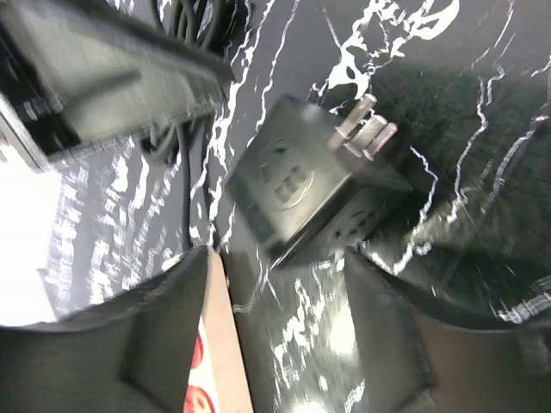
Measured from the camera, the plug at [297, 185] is 14.2 cm away.
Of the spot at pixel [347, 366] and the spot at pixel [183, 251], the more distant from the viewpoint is the spot at pixel [183, 251].
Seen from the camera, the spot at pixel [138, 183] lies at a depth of 37.0 cm.
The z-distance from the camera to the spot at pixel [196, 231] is 29.3 cm.
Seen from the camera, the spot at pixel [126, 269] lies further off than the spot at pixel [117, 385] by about 31.8 cm.
